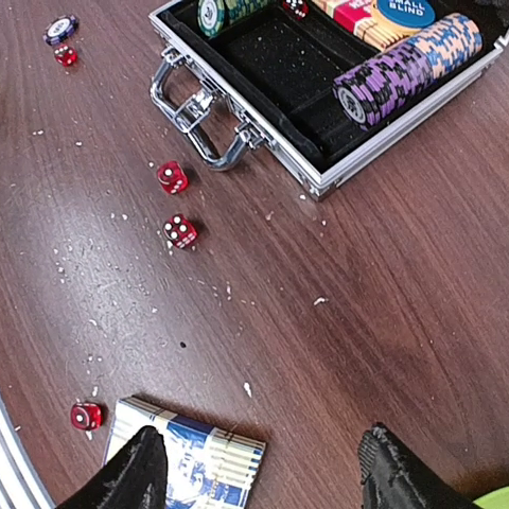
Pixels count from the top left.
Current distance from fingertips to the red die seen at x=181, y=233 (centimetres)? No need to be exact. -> Approximately 15 centimetres.
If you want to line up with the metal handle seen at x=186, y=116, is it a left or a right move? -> For the metal handle seen at x=186, y=116, it's left.
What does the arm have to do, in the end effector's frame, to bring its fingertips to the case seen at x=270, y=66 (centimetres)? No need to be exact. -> Move the gripper 1 centimetre right, 12 centimetres up and 22 centimetres forward.
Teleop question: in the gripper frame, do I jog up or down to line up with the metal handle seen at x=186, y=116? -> Go up.
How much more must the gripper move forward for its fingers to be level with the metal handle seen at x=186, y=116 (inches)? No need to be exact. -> Roughly 7 inches.
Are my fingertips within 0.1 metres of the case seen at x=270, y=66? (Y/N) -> N
